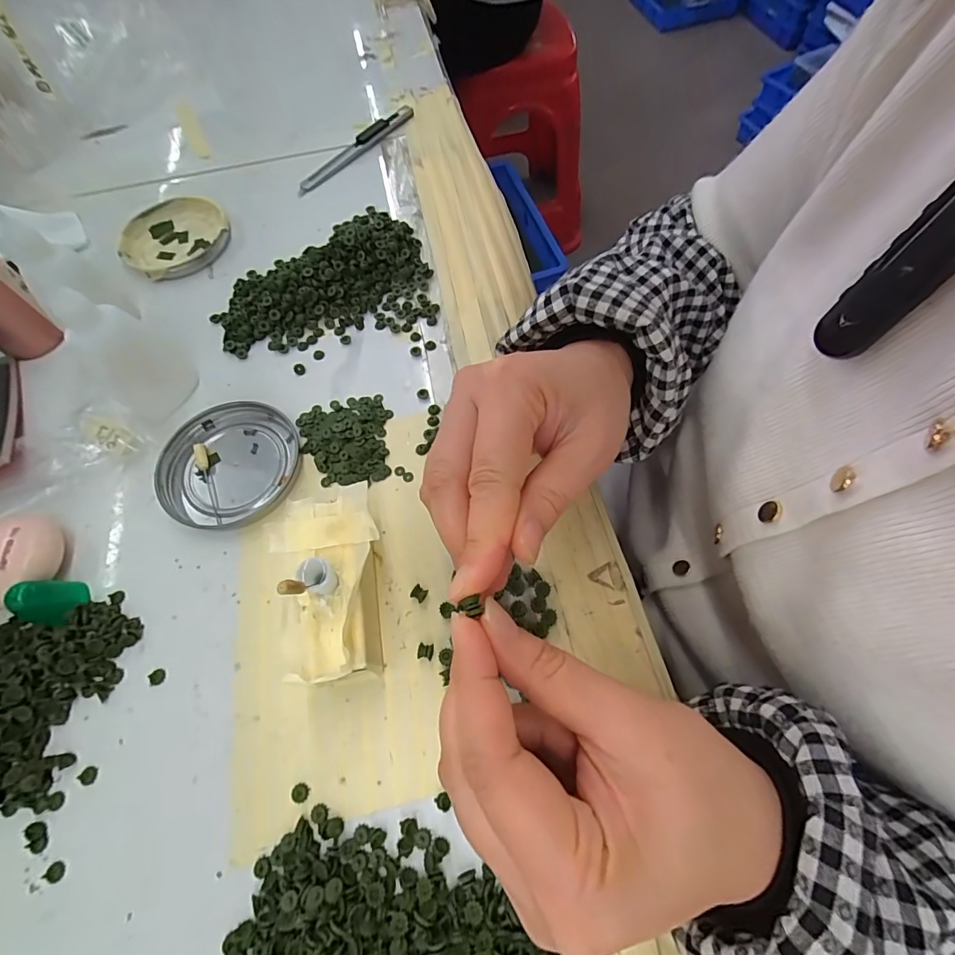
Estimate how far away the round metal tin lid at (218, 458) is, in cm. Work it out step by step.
Opposite edges: (155, 465), (298, 465)
True span across the line of sight ≈ 8.3 cm
Span in pixels = 298 - 155 = 143 px
Focal length ≈ 470 px
Depth = focal length × true span / span in pixels = 470 × 8.3 / 143 = 27.3 cm
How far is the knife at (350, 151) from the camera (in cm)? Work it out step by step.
Opposite edges: (299, 190), (410, 107)
True span across the line of sight ≈ 11.9 cm
Span in pixels = √((410 - 299)² + (190 - 107)²) = 139 px
Depth = focal length × true span / span in pixels = 470 × 11.9 / 139 = 40.2 cm
